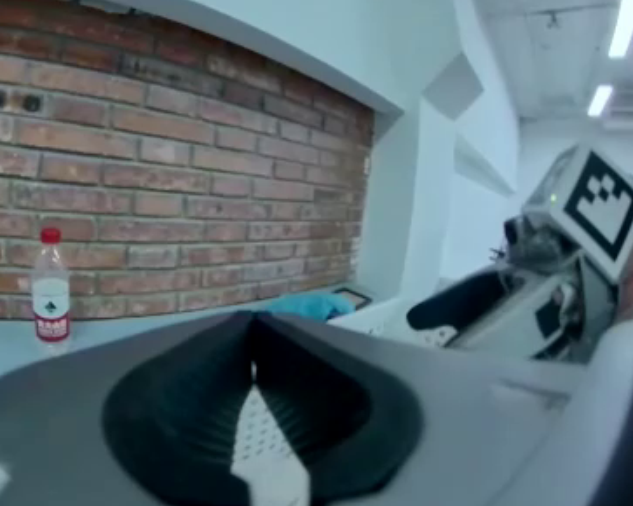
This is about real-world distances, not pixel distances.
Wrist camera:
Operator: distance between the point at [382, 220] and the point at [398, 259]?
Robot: ~153 millimetres
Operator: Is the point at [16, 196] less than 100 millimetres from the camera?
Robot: No
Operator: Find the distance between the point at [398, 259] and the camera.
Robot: ~1000 millimetres
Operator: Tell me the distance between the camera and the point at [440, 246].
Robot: ~1214 millimetres
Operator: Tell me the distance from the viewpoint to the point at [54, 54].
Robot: ~233 millimetres
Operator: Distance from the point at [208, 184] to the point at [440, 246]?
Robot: ~1051 millimetres
